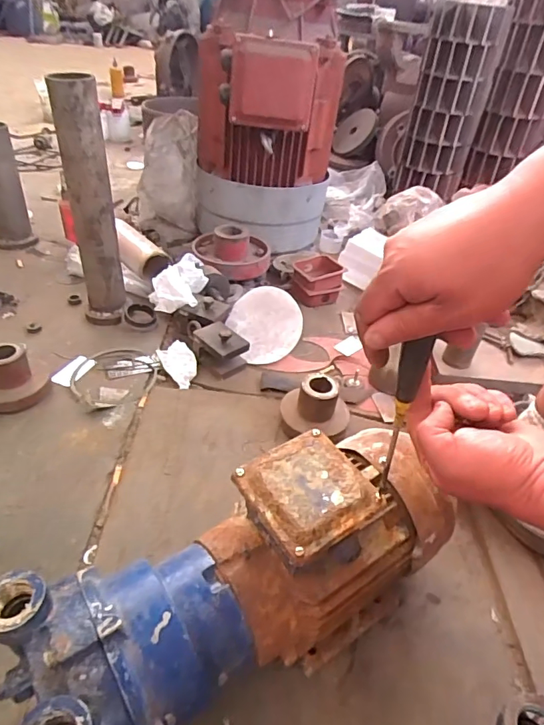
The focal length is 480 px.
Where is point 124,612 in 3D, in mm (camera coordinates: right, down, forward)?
(-123, 210, 404)

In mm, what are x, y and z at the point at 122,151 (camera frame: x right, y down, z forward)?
(-690, -975, 2230)

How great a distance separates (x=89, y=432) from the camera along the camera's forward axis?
788 millimetres

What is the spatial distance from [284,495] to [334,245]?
1.110 metres

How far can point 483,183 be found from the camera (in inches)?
65.19

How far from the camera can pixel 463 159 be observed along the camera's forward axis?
1614 mm

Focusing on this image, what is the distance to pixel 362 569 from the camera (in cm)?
48.1

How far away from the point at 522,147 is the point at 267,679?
174.2 centimetres

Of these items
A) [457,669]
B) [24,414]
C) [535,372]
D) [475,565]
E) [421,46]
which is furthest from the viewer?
[421,46]

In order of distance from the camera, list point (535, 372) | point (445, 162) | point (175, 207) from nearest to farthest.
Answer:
point (535, 372) < point (175, 207) < point (445, 162)

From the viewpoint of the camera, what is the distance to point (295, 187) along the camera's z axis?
1.236m

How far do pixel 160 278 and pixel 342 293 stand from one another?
436 millimetres

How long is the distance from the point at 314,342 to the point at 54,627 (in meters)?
0.742

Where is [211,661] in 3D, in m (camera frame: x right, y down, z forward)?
(-0.053, 0.263, 0.425)

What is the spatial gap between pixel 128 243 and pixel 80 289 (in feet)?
0.560

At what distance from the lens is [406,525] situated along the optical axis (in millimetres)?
513

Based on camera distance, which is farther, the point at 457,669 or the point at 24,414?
the point at 24,414

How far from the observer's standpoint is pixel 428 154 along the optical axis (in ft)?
5.202

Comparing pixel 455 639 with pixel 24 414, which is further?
pixel 24 414

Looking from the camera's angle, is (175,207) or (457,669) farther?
(175,207)

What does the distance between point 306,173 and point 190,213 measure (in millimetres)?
379

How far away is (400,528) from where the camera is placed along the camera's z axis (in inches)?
20.09

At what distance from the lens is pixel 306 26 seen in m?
1.055
